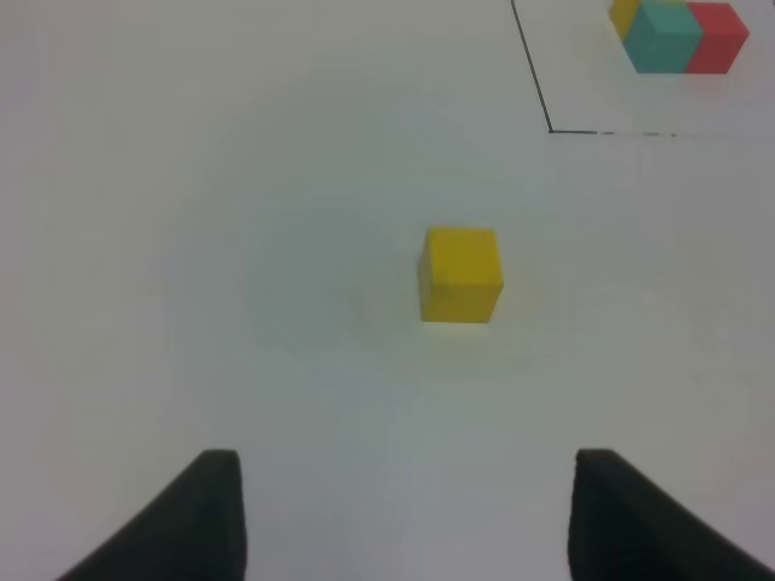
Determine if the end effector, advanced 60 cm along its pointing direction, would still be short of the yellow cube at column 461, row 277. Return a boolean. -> False
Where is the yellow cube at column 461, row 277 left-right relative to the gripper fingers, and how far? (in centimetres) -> Right by 3.4 cm.
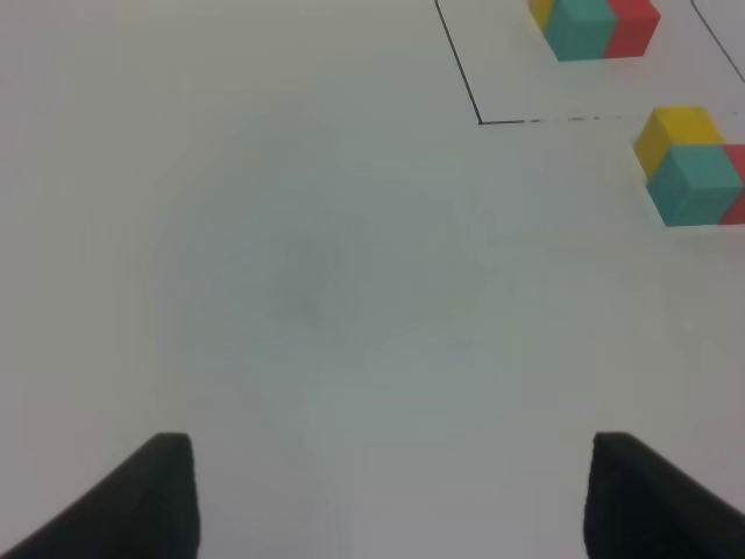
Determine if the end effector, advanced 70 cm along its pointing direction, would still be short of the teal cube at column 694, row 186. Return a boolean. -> False
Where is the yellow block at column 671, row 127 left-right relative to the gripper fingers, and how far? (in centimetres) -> Right by 19.9 cm.
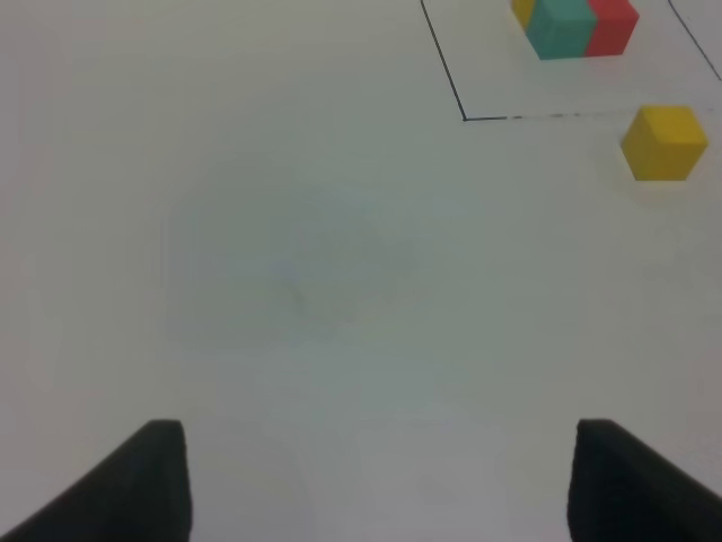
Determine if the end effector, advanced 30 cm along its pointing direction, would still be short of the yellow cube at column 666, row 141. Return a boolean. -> True
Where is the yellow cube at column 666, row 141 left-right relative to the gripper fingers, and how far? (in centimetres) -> Right by 20.5 cm.
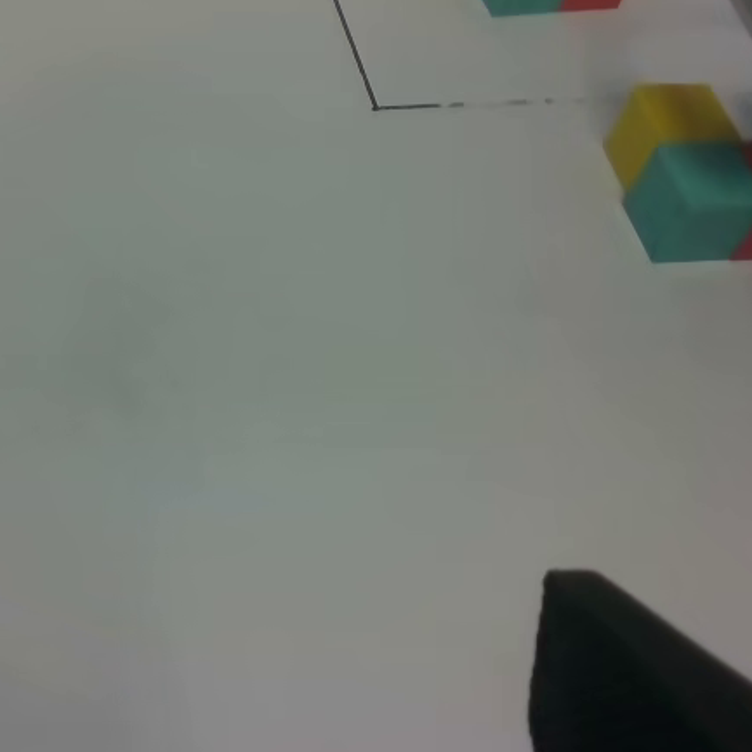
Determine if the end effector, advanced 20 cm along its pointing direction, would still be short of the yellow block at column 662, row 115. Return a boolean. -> True
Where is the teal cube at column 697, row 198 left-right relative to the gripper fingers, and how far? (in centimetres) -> Right by 20.3 cm.
